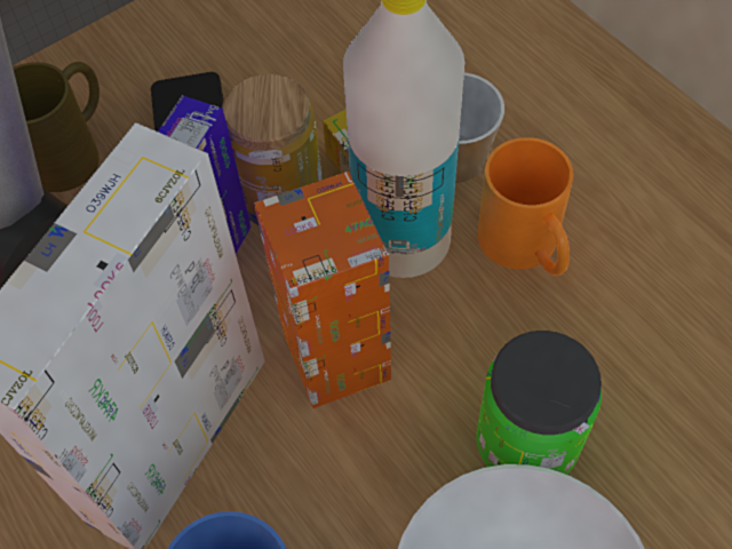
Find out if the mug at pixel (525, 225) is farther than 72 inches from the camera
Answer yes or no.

no

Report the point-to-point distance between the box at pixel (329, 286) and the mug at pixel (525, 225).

about 9.1 inches

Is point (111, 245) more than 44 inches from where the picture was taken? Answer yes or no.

no

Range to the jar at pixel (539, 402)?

about 27.3 inches

